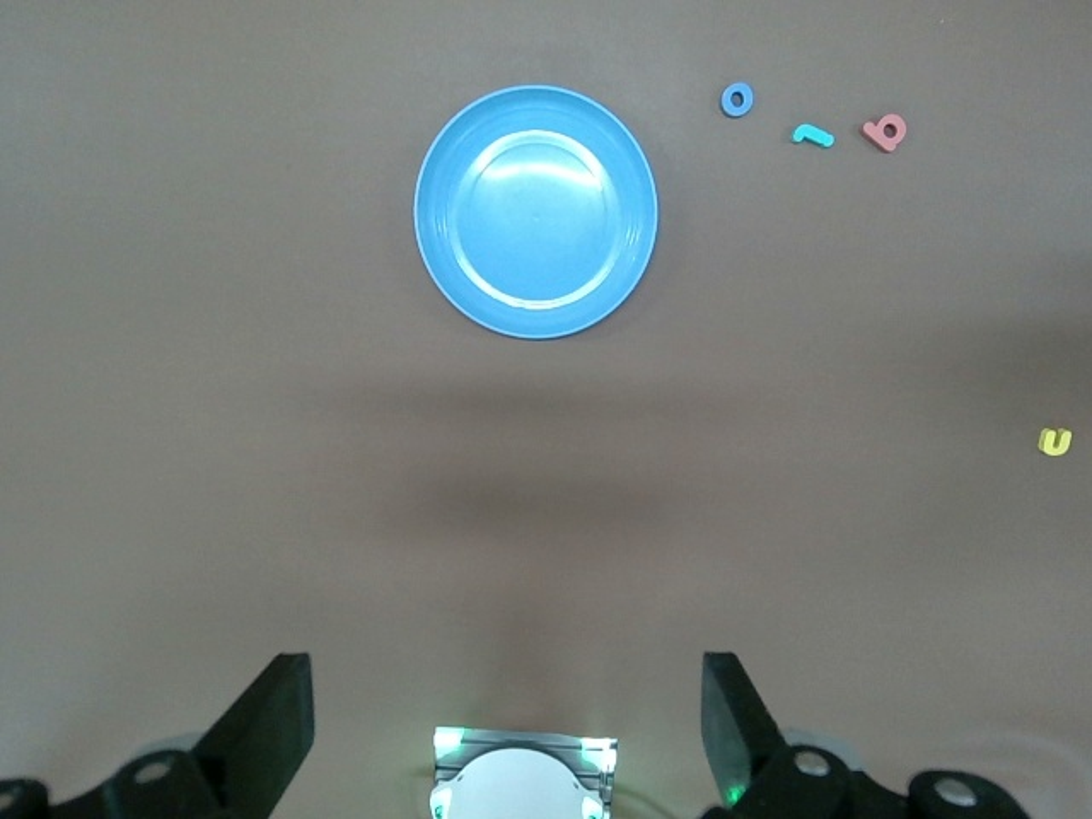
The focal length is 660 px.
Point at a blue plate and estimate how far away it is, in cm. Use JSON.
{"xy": [536, 188], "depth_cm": 54.7}
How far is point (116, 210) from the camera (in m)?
0.560
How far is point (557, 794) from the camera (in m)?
0.675
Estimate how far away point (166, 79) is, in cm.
53.2
